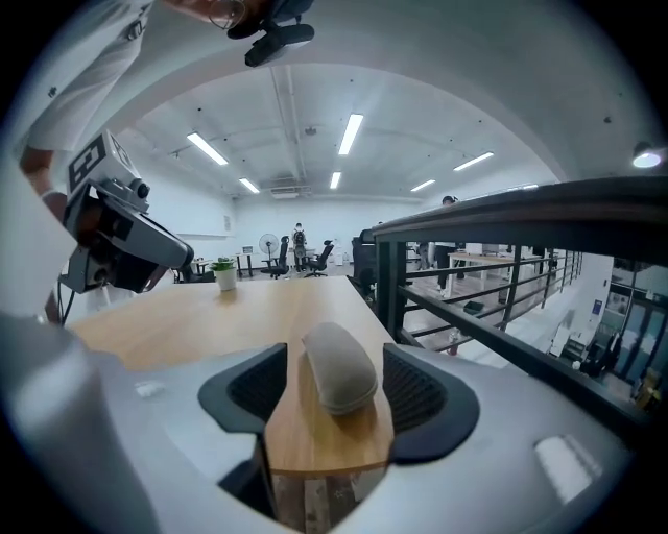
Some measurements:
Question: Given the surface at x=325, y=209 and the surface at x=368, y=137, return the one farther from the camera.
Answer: The surface at x=325, y=209

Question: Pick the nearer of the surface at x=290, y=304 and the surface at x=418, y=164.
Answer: The surface at x=290, y=304

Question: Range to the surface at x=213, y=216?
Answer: 422 cm

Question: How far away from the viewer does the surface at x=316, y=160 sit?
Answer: 421 cm

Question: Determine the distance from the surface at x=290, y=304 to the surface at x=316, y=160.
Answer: 499 cm

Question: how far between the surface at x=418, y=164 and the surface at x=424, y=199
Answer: 177 cm

